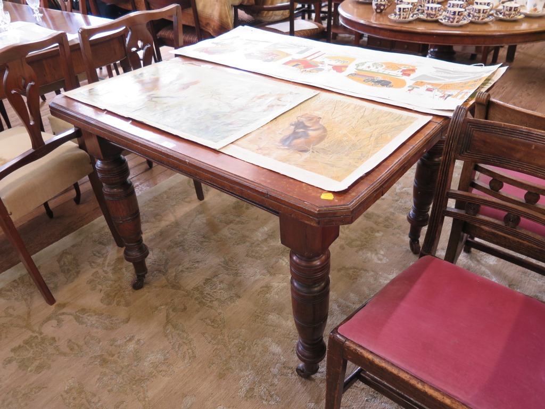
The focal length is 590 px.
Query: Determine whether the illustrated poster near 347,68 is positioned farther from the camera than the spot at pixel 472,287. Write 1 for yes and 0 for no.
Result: 1
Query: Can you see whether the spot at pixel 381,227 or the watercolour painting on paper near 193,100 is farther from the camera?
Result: spot at pixel 381,227
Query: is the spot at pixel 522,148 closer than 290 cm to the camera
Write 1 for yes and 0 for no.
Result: 1
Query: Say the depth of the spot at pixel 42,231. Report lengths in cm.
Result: 326
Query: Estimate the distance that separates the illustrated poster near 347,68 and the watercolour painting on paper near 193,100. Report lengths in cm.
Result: 66
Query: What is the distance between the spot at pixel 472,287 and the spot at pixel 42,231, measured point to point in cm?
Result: 234
